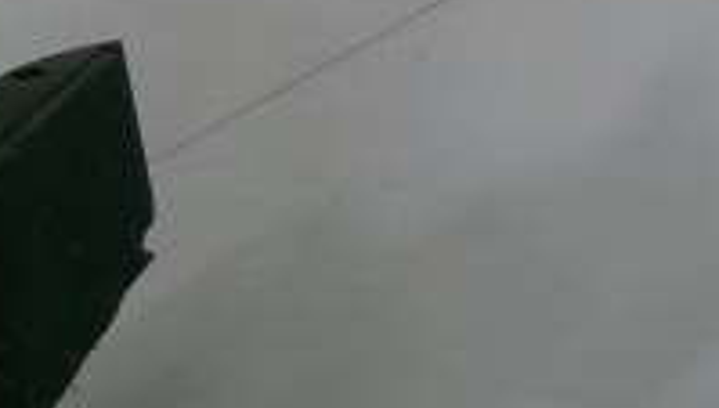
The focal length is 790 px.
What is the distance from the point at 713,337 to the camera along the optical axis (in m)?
0.123

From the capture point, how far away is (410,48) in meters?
0.141

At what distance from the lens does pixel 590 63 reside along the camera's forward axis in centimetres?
14.0

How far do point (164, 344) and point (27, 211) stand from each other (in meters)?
0.056

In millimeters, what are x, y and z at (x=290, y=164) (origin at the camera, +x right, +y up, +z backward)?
(-11, 7, -134)

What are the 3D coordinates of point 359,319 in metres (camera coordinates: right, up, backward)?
(0.001, -0.018, -0.126)

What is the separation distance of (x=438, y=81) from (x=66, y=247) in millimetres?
78

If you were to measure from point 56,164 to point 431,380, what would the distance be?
0.068 metres

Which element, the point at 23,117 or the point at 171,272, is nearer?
the point at 23,117

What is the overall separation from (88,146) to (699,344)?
96mm

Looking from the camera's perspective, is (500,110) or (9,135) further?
(500,110)

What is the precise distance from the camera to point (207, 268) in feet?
0.422

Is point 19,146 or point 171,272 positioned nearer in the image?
point 19,146

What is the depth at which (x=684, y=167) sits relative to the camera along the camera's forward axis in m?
0.133

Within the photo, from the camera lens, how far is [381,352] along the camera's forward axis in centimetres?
12.4

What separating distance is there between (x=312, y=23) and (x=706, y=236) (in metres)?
0.079

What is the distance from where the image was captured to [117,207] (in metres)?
0.085

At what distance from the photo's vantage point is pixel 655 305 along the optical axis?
0.125 m

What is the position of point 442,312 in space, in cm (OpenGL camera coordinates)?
(1.4, -1.7, -12.6)

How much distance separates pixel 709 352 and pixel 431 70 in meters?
0.067

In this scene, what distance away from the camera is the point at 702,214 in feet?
0.426
